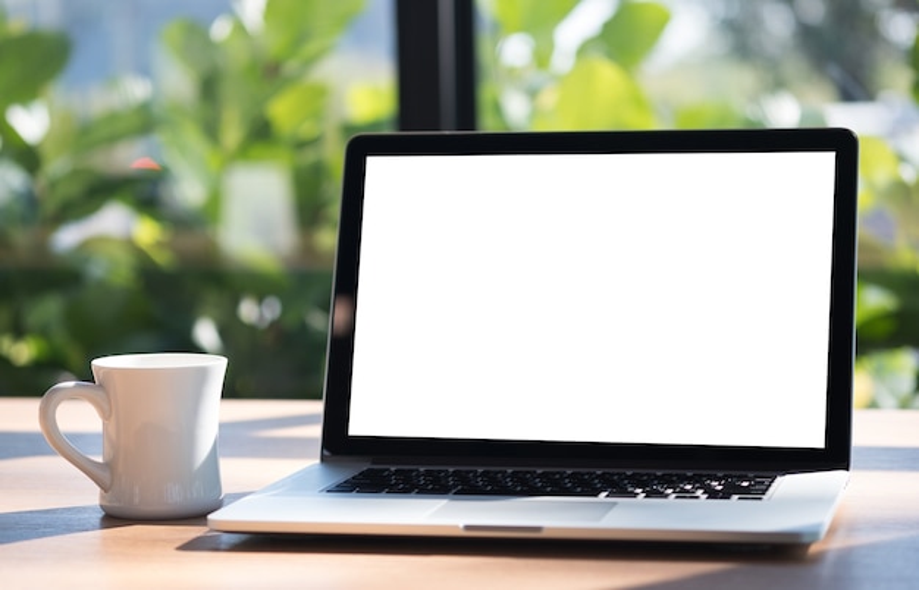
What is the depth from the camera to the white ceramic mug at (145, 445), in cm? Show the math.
Opposite edges: (40, 427), (218, 427)
Physical span parallel to the image plane ≈ 9.6 cm
Span in the image = 218 - 40 = 178 px
Focal length ≈ 2230 px
Depth = focal length * physical span / span in the image = 2230 * 9.6 / 178 = 120.3 cm
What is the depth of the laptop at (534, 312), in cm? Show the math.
Opposite edges: (207, 519), (828, 531)
Physical span parallel to the image plane ≈ 35.2 cm
Span in the image = sqrt((828 - 207)^2 + (531 - 519)^2) = 621 px
Depth = focal length * physical span / span in the image = 2230 * 35.2 / 621 = 126.4 cm
